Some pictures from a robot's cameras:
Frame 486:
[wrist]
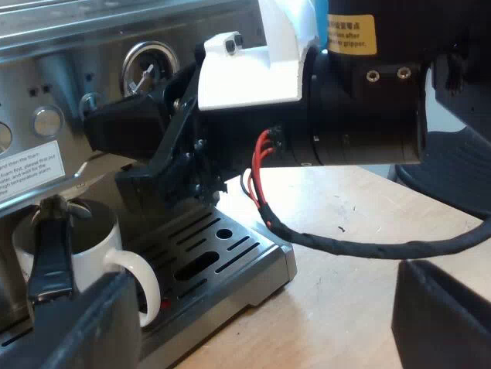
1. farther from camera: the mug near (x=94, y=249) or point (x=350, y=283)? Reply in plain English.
In this photo, of the mug near (x=94, y=249) and point (x=350, y=283), the more distant one is point (x=350, y=283).
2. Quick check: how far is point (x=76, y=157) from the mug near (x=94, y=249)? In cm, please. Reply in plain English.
The segment joining point (x=76, y=157) and the mug near (x=94, y=249) has a length of 10.0 cm.
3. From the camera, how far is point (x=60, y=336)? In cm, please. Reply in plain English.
The picture puts point (x=60, y=336) at a depth of 8.4 cm.
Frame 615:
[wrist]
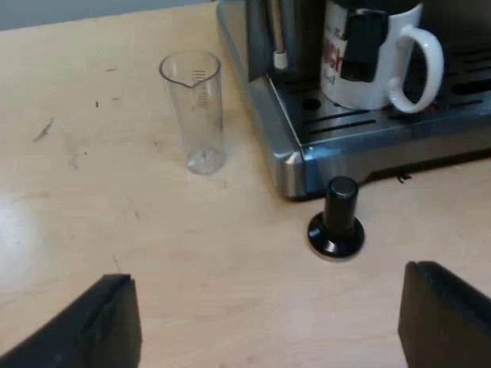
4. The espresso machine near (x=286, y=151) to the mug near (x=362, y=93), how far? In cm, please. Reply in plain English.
The espresso machine near (x=286, y=151) and the mug near (x=362, y=93) sit about 8.9 cm from each other.
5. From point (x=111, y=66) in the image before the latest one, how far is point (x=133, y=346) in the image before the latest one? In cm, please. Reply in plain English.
As the crow flies, point (x=111, y=66) in the image before the latest one to point (x=133, y=346) in the image before the latest one is 21.2 cm.
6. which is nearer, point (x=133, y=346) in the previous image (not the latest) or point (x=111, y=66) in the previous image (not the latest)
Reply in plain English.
Comparing point (x=133, y=346) in the previous image (not the latest) and point (x=111, y=66) in the previous image (not the latest), the smaller distance from the camera belongs to point (x=133, y=346) in the previous image (not the latest).
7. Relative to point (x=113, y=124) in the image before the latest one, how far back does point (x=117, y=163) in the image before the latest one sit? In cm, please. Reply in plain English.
Point (x=117, y=163) in the image before the latest one is farther from the camera than point (x=113, y=124) in the image before the latest one by 5.8 cm.
